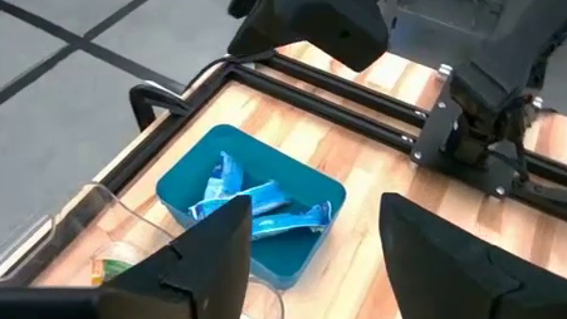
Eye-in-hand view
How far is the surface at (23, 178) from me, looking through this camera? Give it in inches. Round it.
61 inches.
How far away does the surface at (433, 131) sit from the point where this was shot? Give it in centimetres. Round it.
55 centimetres.
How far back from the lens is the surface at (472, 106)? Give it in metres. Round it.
0.44 metres.
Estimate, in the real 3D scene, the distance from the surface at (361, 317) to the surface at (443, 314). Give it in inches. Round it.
15 inches.
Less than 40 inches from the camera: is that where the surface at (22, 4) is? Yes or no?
No.
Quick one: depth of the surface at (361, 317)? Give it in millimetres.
432 millimetres.
